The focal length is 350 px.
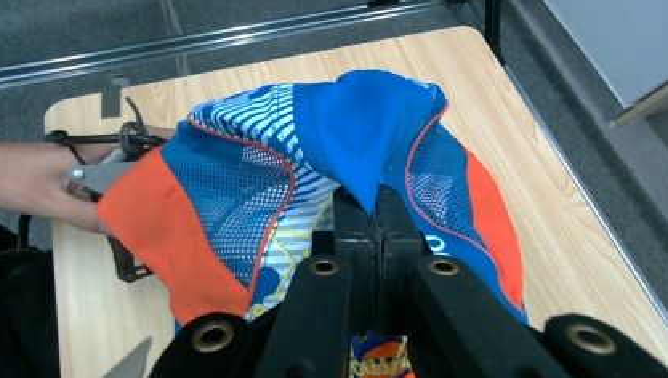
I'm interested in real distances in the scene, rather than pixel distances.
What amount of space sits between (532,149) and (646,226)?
3.345 ft

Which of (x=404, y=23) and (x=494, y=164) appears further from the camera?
(x=404, y=23)

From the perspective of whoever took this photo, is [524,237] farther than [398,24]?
No

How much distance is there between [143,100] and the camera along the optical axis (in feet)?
1.41

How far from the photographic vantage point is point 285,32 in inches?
51.23

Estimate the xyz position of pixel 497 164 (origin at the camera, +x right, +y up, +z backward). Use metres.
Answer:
(0.212, 0.032, -0.450)

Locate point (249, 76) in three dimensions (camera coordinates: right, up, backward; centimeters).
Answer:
(-11.3, 15.0, -46.2)

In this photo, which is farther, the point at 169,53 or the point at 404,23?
the point at 404,23

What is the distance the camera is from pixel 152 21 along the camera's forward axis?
1.23 metres

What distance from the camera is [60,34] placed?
1166 mm

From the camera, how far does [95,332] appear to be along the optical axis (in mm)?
328

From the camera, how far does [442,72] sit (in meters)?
0.50

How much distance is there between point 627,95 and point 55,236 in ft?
5.24

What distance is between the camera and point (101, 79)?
116.0 centimetres

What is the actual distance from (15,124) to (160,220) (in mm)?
1310

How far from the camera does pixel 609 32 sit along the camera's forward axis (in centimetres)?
119.4

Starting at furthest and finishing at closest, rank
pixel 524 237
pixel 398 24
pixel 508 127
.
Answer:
pixel 398 24 > pixel 508 127 > pixel 524 237

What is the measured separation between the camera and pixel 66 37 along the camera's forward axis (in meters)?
1.16

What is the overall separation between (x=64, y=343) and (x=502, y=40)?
62.77 inches

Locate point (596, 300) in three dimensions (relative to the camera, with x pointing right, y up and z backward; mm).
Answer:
(299, -127, -393)

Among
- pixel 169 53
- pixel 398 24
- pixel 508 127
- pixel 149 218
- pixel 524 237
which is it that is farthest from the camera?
pixel 398 24

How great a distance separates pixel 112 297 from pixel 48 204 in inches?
4.73

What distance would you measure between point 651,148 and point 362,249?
1.65 meters
